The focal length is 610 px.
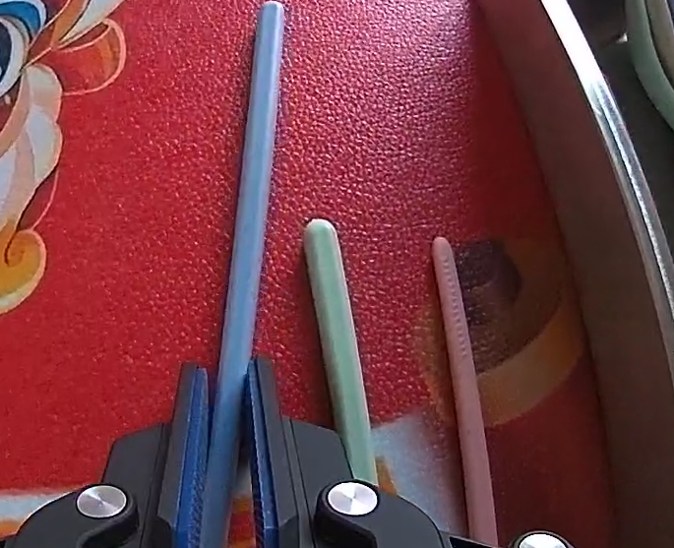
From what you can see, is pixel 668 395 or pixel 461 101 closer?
pixel 668 395

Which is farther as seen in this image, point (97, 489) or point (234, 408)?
point (234, 408)

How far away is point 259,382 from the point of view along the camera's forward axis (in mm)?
113

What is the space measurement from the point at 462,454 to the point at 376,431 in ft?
0.064

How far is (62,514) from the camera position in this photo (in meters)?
0.072

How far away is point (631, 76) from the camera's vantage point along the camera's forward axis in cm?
16.6

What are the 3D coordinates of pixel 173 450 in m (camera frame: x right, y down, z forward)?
(-0.025, 0.028, 0.091)

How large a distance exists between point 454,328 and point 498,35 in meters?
0.088

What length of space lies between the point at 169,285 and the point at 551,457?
0.316 feet

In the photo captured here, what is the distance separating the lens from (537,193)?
0.151 metres

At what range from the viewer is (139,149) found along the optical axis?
0.146 m

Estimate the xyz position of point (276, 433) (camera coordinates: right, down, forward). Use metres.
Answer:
(-0.009, 0.026, 0.097)

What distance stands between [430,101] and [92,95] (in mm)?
92

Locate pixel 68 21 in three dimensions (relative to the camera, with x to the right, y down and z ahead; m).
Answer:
(-0.079, -0.077, 0.159)

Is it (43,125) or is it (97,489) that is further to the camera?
(43,125)

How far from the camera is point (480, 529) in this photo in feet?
0.388

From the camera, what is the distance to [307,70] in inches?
6.24

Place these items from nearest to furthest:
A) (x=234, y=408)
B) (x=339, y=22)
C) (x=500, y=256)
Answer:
(x=234, y=408)
(x=500, y=256)
(x=339, y=22)

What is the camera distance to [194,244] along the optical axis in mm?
139

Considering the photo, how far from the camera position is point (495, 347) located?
0.447 ft

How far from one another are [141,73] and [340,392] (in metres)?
0.100

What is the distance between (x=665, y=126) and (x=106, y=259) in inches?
6.35

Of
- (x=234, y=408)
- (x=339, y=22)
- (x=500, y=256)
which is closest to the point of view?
(x=234, y=408)
